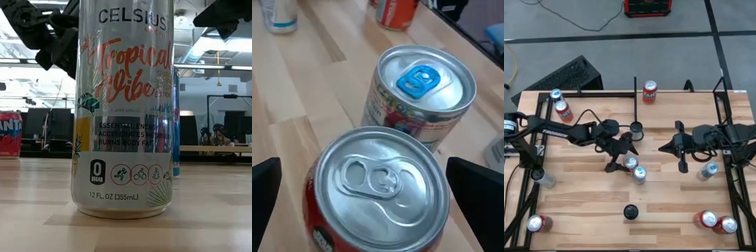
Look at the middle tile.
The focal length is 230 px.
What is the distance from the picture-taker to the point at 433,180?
0.342ft

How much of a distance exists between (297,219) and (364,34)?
0.336 metres

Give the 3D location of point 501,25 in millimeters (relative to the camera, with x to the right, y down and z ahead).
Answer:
(401, -331, 815)

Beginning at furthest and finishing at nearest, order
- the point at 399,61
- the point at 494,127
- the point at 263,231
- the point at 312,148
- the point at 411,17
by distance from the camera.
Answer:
the point at 411,17, the point at 494,127, the point at 312,148, the point at 399,61, the point at 263,231

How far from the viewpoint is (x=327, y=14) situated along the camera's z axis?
0.427m

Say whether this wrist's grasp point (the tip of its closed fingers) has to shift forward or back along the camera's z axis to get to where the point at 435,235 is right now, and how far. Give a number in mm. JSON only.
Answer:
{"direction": "back", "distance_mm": 18}

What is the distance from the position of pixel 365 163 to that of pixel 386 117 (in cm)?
3.4

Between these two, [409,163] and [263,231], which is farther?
[409,163]

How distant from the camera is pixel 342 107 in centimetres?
28.8

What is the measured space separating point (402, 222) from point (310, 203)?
3.8 cm

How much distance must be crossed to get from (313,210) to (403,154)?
0.156 feet

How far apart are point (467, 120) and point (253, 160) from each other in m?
0.276

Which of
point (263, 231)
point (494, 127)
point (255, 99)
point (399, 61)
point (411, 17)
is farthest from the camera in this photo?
point (411, 17)

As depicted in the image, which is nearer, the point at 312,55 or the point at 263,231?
the point at 263,231

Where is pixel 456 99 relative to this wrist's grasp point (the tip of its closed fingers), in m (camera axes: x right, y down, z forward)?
(0.048, -0.035, 0.019)

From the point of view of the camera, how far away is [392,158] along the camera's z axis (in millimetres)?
105

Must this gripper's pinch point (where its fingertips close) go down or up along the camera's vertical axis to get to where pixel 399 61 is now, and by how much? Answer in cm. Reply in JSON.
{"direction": "up", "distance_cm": 5.9}

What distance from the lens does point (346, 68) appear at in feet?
1.114

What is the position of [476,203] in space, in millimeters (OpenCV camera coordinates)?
(37, 30, 93)

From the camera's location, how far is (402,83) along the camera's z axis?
125 mm

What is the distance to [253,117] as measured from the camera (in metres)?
0.244

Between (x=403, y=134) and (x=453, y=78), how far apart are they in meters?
0.050

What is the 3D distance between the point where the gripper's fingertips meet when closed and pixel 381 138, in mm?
16

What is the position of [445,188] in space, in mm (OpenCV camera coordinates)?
(29, 27, 103)

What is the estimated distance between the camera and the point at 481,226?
0.091 metres

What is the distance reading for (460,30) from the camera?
19.19 inches
